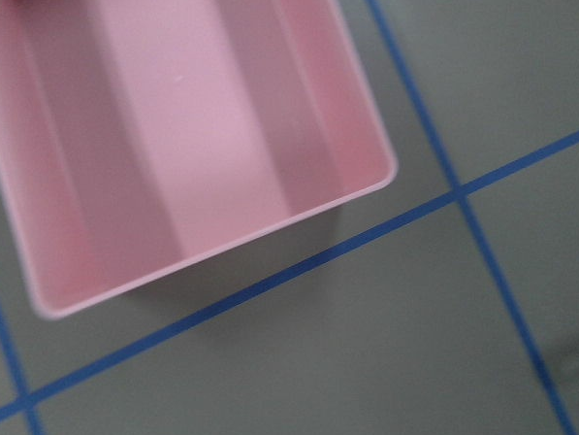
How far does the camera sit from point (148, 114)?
1.269 feet

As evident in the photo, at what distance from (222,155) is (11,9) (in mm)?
224

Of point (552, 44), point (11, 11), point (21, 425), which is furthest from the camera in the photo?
point (552, 44)

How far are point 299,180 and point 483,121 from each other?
0.602ft

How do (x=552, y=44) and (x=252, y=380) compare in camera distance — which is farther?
(x=552, y=44)

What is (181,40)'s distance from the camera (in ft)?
1.30

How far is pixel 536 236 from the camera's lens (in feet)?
1.36

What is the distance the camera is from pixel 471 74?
42.8 cm

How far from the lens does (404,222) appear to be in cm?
40.3

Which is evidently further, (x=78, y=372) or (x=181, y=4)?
(x=181, y=4)

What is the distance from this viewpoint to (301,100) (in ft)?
1.32

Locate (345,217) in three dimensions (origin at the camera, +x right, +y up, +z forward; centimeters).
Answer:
(4.9, 0.0, 39.8)

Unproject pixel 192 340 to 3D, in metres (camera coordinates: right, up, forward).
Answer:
(-0.081, -0.102, 0.373)

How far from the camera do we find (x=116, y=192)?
1.236 ft

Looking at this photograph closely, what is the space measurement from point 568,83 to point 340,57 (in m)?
0.24

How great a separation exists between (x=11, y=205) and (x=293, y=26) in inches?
10.84

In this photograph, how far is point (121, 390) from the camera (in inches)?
14.31

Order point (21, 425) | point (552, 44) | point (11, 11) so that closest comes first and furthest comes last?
point (21, 425) → point (11, 11) → point (552, 44)

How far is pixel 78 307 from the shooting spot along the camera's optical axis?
0.27 metres

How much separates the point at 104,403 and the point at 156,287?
10.0 cm

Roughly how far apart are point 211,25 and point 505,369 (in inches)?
15.69

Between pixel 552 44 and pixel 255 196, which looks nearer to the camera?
pixel 255 196

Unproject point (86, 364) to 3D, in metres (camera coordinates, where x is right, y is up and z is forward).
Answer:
(-0.164, -0.119, 0.363)
